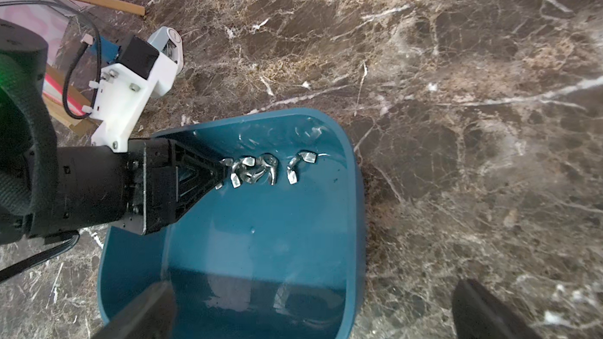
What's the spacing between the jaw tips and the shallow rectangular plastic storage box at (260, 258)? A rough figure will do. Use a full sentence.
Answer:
From the fingertips, the distance to the shallow rectangular plastic storage box at (260, 258) comes to 19cm.
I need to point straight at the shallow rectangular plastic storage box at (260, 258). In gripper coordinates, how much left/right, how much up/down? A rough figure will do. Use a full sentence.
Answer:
In the gripper's frame, pointing the fingers straight at the shallow rectangular plastic storage box at (260, 258) calls for a shift of 4cm to the left and 13cm down.
